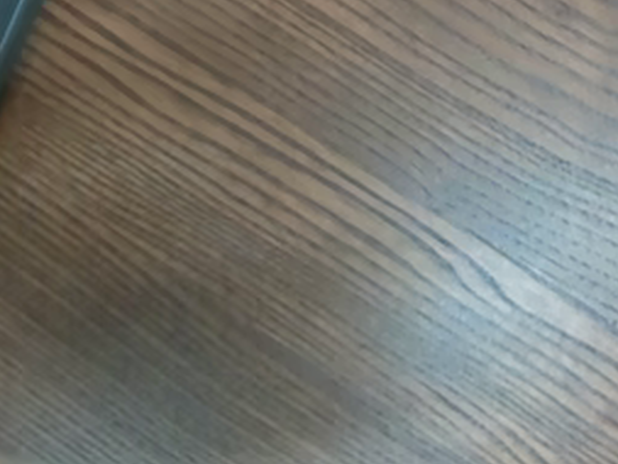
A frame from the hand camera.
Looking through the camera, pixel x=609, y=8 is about 29 centimeters away.
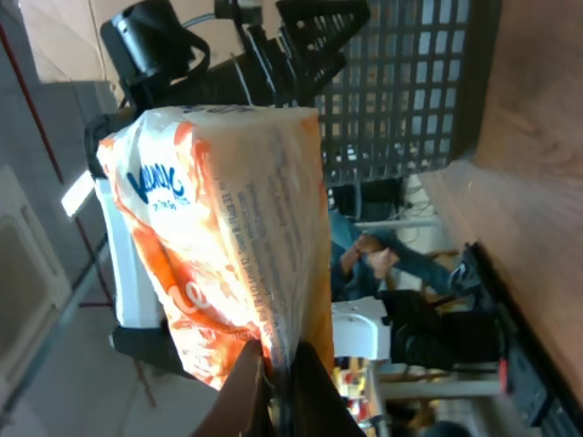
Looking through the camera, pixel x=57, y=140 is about 327 centimeters away.
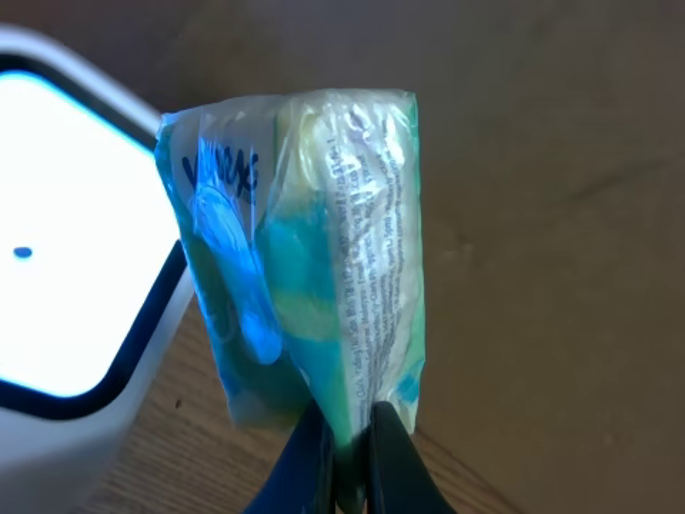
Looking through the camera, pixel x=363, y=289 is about 8 centimeters away.
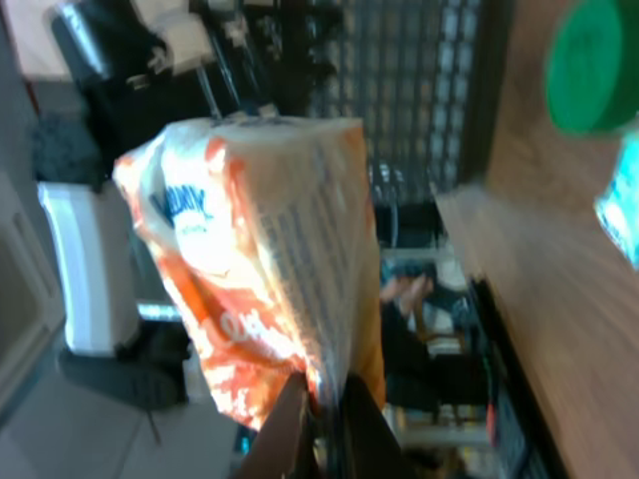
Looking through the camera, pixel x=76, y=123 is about 37 centimeters away.
